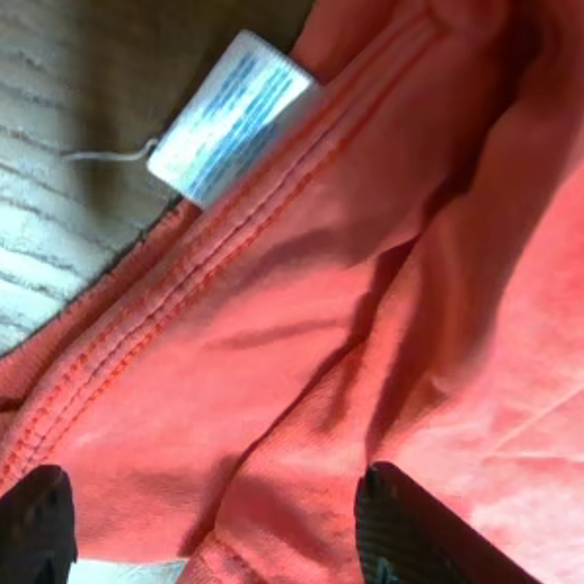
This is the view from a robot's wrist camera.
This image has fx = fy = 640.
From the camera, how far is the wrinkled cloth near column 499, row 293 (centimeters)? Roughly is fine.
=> 13
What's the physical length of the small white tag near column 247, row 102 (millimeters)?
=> 33
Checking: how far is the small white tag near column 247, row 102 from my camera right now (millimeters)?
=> 123
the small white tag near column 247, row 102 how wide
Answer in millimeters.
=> 17
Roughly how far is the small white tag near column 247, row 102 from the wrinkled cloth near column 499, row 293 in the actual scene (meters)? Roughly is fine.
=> 0.06
